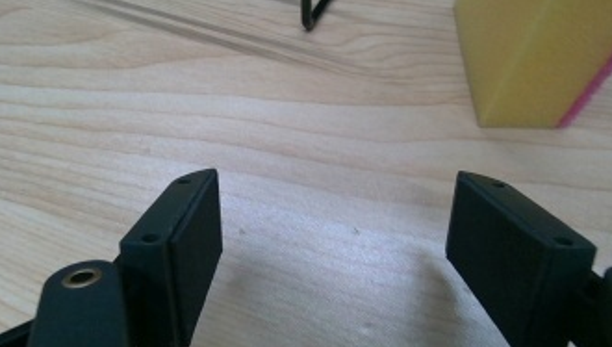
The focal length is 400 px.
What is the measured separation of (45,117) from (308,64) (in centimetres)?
9.8

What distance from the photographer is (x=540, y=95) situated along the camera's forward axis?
125mm

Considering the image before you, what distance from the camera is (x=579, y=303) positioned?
0.07 m

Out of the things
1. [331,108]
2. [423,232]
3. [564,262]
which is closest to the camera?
[564,262]

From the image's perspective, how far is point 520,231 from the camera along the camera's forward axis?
0.07 meters

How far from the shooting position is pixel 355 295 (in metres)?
0.11

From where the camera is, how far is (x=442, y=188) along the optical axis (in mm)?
125

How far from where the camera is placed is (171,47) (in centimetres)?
16.3

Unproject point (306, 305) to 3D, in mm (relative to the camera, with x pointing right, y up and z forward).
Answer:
(0, -35, 106)

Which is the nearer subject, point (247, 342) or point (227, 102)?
point (247, 342)

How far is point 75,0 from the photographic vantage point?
0.600 ft

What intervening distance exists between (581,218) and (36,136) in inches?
7.04

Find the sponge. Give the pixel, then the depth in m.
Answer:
(549,38), 0.107 m

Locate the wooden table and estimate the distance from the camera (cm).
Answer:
(188, 102), 14.7 cm

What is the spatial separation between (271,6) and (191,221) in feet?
0.43

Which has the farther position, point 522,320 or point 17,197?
point 17,197

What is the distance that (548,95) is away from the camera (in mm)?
124

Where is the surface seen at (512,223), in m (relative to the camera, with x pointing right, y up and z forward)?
(0.038, -0.009, 0.074)

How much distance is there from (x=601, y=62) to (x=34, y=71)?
19.5cm
